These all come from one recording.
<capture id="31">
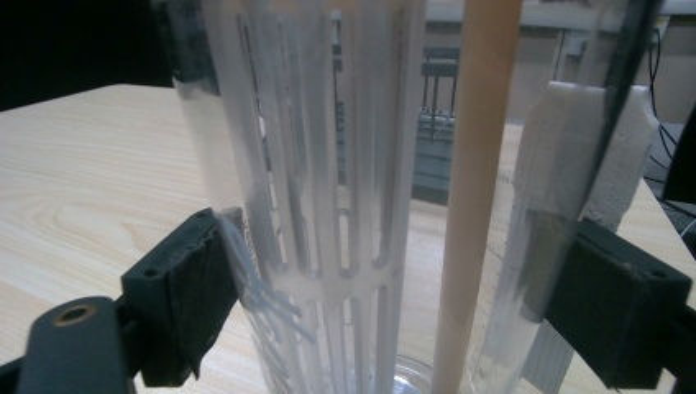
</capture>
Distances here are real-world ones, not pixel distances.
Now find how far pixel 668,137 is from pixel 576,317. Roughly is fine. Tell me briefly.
Estimated: 1.73 m.
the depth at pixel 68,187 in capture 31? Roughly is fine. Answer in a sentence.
Its depth is about 0.31 m.
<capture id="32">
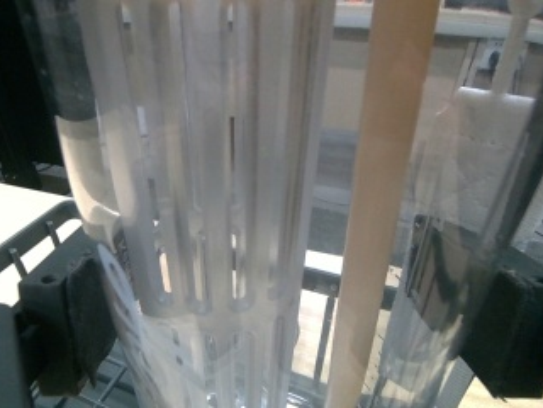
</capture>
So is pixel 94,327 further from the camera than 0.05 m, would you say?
Yes.
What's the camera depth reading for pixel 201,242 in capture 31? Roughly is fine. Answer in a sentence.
The camera is 0.08 m from pixel 201,242 in capture 31.
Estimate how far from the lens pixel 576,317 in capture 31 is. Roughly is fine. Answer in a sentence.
I'd estimate 0.07 m.
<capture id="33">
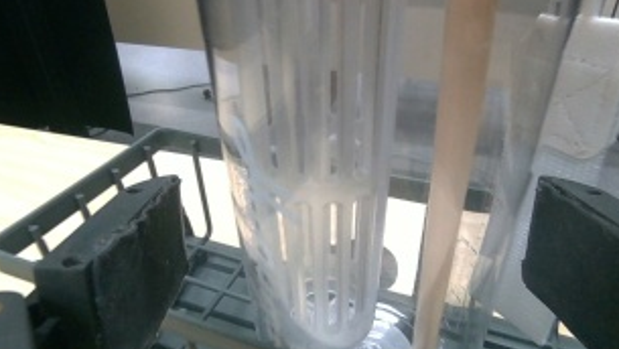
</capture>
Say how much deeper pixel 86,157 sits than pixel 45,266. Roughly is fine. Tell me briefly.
Roughly 0.33 m farther from the camera.
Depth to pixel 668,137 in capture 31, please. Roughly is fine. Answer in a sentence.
It's 1.33 m away.
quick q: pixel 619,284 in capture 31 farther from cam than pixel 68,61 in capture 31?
No.
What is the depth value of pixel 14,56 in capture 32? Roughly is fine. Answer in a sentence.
It's about 1.02 m away.
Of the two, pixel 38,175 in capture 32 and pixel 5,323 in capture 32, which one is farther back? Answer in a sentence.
The more distant is pixel 38,175 in capture 32.
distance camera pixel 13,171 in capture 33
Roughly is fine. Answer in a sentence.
I'd estimate 0.38 m.
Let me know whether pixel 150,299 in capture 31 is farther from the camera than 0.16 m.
No.
